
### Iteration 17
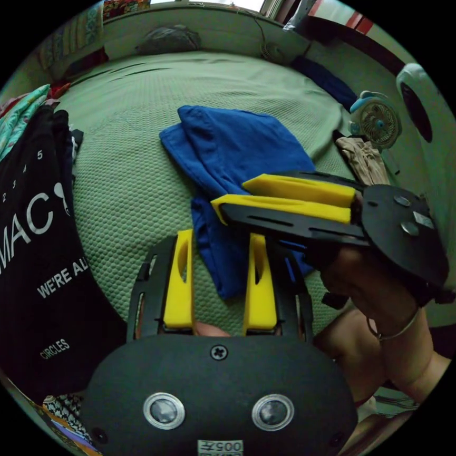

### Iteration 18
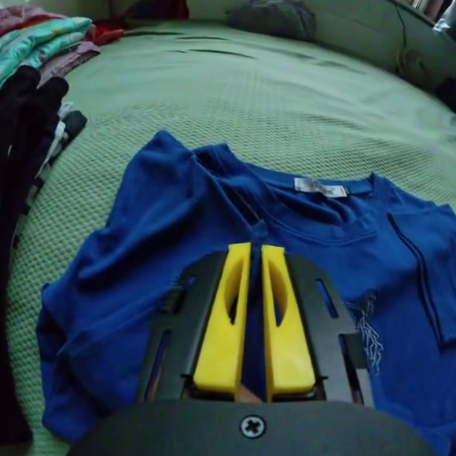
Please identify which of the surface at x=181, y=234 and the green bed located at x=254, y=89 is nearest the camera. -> the surface at x=181, y=234
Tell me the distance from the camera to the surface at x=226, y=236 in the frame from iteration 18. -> 233 millimeters
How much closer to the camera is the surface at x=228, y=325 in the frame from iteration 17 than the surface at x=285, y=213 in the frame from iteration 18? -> 51 millimeters
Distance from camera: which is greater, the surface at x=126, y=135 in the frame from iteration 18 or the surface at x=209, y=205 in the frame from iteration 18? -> the surface at x=126, y=135 in the frame from iteration 18
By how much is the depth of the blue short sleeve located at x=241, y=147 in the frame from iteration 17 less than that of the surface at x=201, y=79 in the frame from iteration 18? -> 212 millimeters
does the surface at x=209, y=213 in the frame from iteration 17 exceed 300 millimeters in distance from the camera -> no
